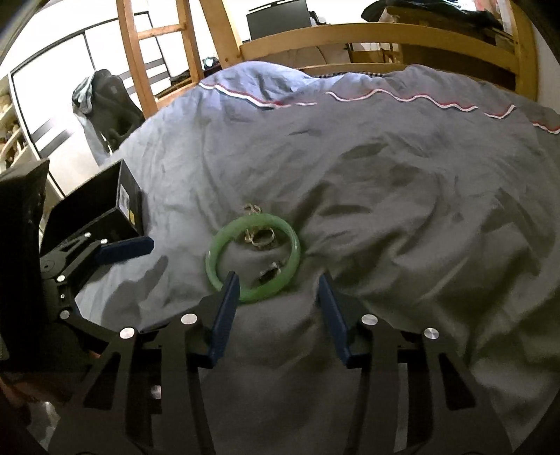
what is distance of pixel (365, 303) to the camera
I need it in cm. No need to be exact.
11 cm
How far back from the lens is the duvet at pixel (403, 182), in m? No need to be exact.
0.14 m
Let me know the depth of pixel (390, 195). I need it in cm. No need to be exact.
15 cm
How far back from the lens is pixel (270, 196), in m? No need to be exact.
0.20 m
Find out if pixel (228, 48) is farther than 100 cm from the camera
nope
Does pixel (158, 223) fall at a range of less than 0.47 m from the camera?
yep
